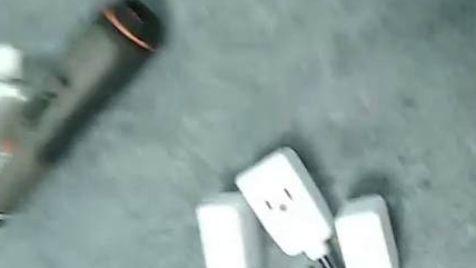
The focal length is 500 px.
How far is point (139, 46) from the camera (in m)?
0.26
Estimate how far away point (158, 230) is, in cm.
29.7
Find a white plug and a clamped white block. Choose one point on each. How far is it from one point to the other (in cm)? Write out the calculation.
White plug: at (281, 195), depth ≈ 24.8 cm
Clamped white block: at (230, 231), depth ≈ 25.0 cm
Offset across the image ≈ 3.2 cm
Depth offset = 25.0 − 24.8 = 0.2 cm
Distance = √(offset across the image² + depth offset²) = √(3.2² + 0.2²) = 3.2 cm
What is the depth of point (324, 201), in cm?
25.9
